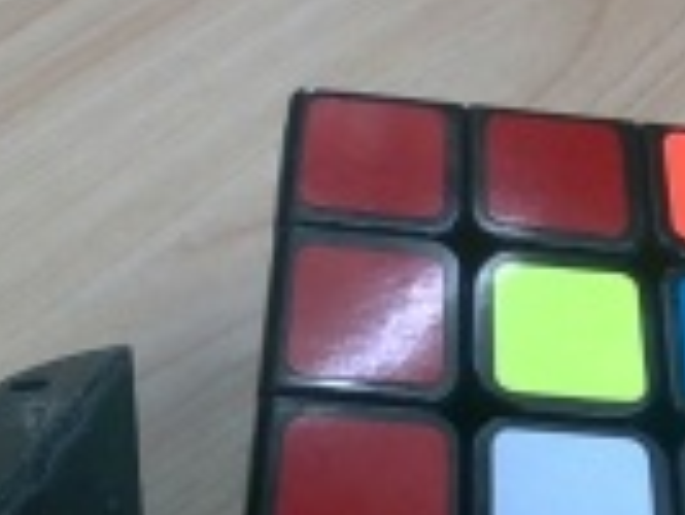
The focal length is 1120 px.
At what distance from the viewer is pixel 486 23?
0.689 ft

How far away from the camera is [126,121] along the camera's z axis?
19.1cm

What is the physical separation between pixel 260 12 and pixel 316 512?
0.436 feet

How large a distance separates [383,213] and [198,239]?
2.84 inches

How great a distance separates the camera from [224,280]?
174 mm

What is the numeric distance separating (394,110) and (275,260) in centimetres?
2.2

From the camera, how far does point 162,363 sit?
16.5 cm

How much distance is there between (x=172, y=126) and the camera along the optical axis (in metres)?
0.191

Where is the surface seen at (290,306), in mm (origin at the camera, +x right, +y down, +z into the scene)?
(-5, 5, 104)

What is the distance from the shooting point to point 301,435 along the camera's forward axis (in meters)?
0.097

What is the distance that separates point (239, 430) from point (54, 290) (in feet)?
0.120

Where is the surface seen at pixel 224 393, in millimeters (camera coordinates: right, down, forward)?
(-17, 20, 162)

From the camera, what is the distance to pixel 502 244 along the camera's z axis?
0.110 m

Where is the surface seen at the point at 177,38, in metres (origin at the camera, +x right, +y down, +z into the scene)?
(-0.028, -0.037, 0.203)

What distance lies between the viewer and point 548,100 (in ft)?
0.656

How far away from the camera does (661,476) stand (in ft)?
0.316

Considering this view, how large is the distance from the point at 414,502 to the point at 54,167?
0.110 metres
